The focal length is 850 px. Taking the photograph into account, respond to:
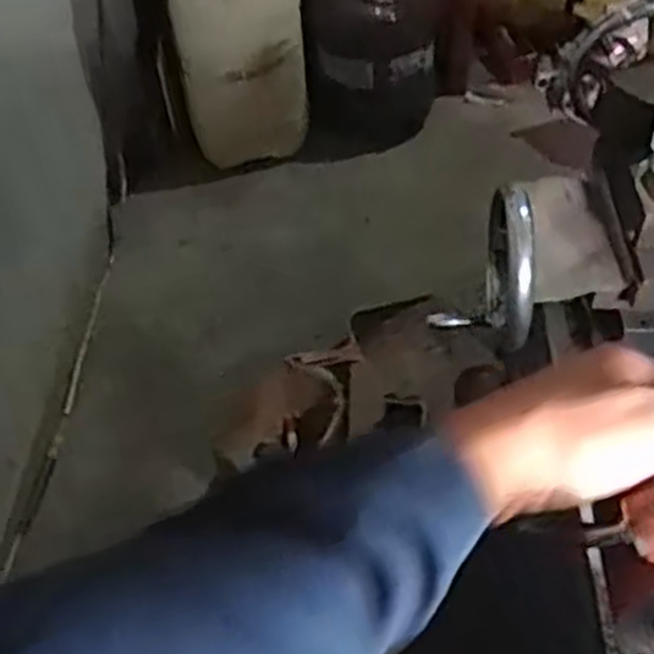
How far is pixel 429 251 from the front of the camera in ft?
5.915

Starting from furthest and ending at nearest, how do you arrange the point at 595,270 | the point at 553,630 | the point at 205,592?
1. the point at 553,630
2. the point at 595,270
3. the point at 205,592

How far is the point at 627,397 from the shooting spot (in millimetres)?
346

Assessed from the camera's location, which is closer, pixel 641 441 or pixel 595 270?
pixel 641 441

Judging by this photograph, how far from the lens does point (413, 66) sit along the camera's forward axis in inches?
70.32

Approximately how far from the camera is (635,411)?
34.5 cm

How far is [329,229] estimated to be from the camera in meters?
1.852

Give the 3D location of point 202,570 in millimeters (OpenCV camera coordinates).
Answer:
(-46, 90, 321)

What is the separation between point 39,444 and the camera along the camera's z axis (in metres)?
1.359

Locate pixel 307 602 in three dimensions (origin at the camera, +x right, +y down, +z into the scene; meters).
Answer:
(-0.007, 0.100, 0.313)

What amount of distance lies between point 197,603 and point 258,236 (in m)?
1.571

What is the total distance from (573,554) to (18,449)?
2.963 ft

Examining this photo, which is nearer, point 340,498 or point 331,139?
point 340,498

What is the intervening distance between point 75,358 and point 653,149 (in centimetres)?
104.9

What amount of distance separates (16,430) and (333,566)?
1116mm

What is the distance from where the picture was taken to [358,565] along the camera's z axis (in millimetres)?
318

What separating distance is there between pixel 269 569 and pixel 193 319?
1532mm

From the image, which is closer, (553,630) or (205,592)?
(205,592)

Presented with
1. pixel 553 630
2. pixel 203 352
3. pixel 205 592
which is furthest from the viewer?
pixel 203 352

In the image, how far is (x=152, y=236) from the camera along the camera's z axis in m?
1.795

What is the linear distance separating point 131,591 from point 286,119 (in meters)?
1.564

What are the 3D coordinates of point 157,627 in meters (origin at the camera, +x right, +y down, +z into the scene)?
(-0.060, 0.107, 0.308)

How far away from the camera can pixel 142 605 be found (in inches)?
12.32
